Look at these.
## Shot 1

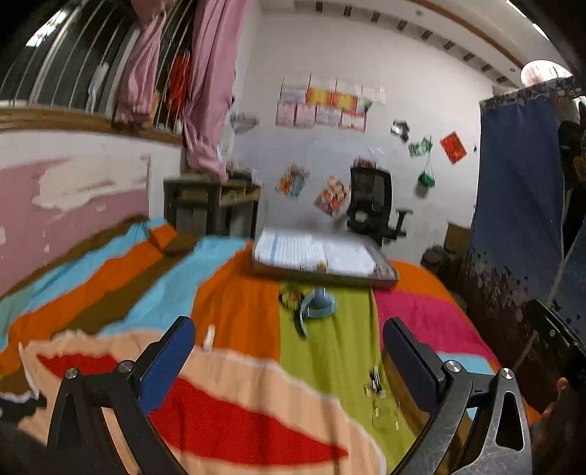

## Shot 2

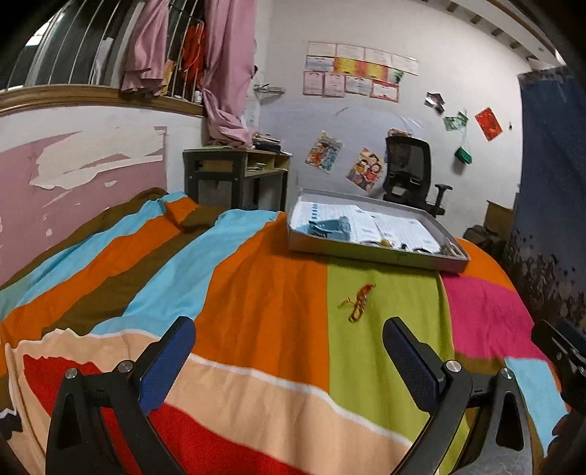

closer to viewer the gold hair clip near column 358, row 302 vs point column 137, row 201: gold hair clip near column 358, row 302
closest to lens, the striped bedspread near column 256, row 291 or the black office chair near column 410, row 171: striped bedspread
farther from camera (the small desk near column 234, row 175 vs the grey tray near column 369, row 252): small desk
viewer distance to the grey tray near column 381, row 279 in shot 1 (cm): 49.0
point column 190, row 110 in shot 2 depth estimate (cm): 102.3
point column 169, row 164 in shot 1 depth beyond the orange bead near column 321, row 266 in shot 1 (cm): 68.8
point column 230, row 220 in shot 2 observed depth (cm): 66.1
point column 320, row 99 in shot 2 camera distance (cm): 182.5
